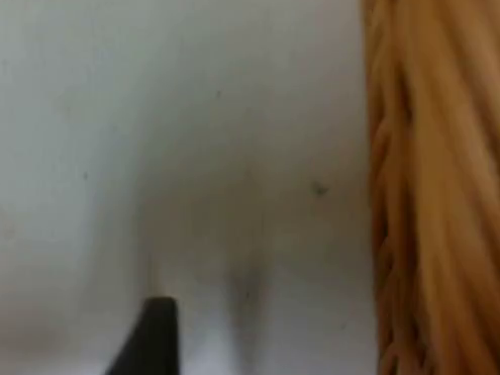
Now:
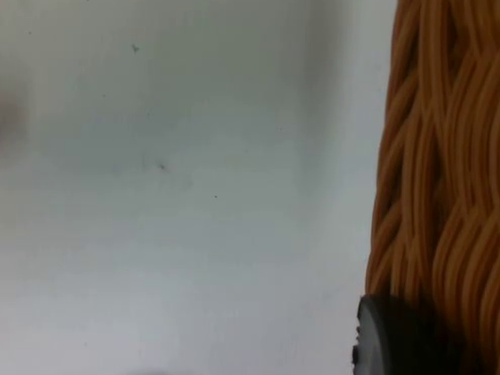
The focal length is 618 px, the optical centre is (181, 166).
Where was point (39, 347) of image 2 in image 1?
out of view
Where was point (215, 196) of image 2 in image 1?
out of view
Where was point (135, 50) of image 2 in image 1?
[325, 187]
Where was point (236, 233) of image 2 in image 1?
out of view
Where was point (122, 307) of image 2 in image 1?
out of view
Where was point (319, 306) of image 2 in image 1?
out of view
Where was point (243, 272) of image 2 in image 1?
out of view
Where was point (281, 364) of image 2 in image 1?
out of view
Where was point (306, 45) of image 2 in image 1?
out of view
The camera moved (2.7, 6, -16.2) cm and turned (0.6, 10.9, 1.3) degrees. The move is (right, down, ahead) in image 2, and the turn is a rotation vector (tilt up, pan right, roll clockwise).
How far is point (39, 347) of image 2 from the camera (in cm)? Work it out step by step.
In image 1: out of view, so can't triangulate
Estimated depth ≈ 29.5 cm
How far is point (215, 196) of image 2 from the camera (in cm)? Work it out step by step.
In image 1: out of view, so can't triangulate
Estimated depth ≈ 32.3 cm
